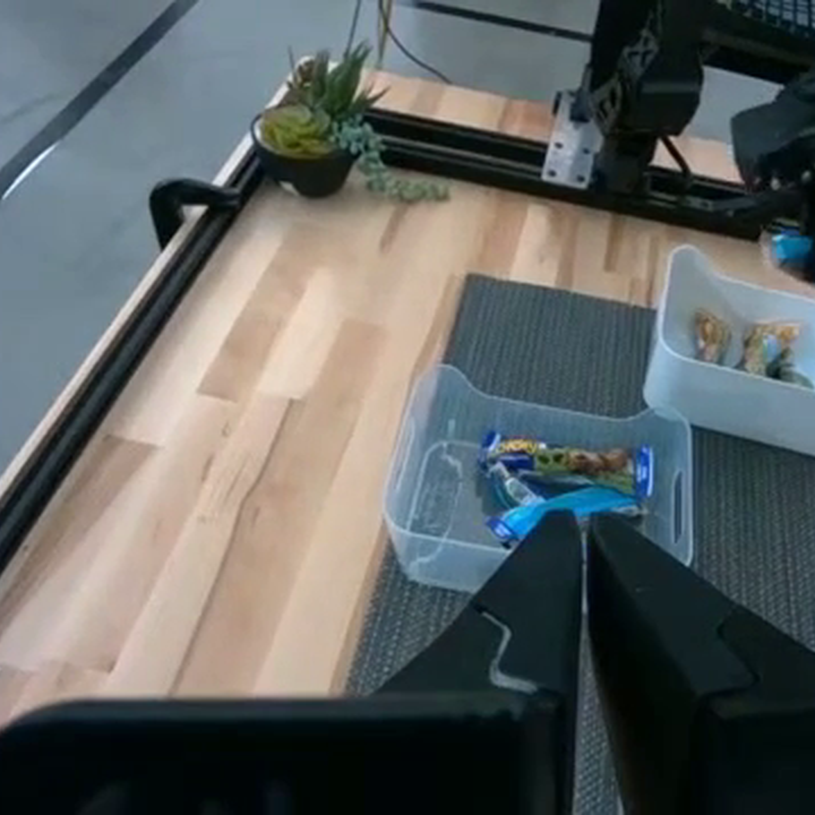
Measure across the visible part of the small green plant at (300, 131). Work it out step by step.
True size: about 6.4 cm
Endpoints: (261, 131), (331, 131)
Size in pixels = 331 - 261 = 70 px
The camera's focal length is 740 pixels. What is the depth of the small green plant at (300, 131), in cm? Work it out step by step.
Distance = focal length * true size / size in pixels = 740 * 6.4 / 70 = 67.7 cm
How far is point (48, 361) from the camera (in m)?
1.601
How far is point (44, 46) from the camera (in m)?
2.305
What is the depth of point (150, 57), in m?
2.330
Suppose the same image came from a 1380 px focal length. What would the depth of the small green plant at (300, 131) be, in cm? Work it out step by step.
Distance = focal length * true size / size in pixels = 1380 * 6.4 / 70 = 126.2 cm
